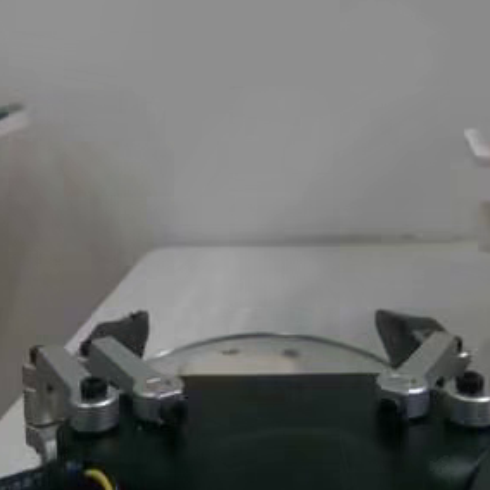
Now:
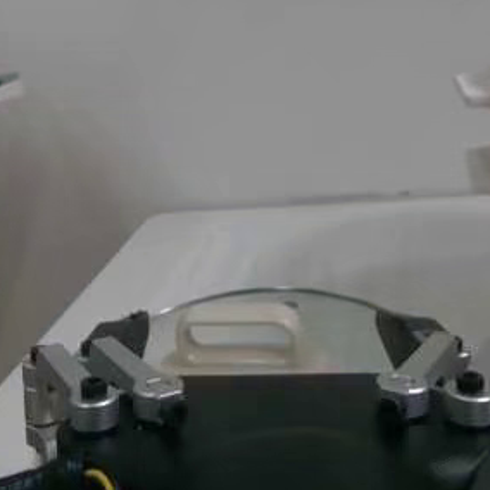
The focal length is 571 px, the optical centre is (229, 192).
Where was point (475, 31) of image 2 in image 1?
[479, 79]
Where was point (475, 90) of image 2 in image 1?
[484, 150]
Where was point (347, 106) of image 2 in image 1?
[350, 147]
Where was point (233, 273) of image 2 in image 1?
[233, 315]
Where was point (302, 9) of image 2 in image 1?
[308, 51]
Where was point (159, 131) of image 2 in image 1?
[162, 166]
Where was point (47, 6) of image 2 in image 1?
[55, 38]
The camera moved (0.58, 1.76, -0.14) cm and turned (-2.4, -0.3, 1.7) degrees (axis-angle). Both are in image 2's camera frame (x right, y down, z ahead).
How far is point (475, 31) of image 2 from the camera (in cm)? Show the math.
Match in image 1: (479, 79)
Lens distortion: small
Without the rotation = (479, 79) rotated by (2.4, 0.3, -1.7) degrees = (481, 46)
Parallax in y = 46 − 31 = 15 px
Pixels from centre = 46 − 192 = -146 px
Depth = (focal length × move down − pixels from centre × move ahead) ÷ parallax = (571 × 1.76 − (-146) × (-0.14)) ÷ 15 = (1004.96 − 20.44) ÷ 15 = 984.52 ÷ 15 = 65.6 cm
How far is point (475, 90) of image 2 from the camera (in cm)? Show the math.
Match in image 1: (484, 150)
Lens distortion: small
Without the rotation = (484, 150) rotated by (2.4, 0.3, -1.7) degrees = (487, 118)
Parallax in y = 118 − 90 = 28 px
Pixels from centre = 118 − 192 = -74 px
Depth = (focal length × move down − pixels from centre × move ahead) ÷ parallax = (571 × 1.76 − (-74) × (-0.14)) ÷ 28 = (1004.96 − 10.36) ÷ 28 = 994.6 ÷ 28 = 35.5 cm
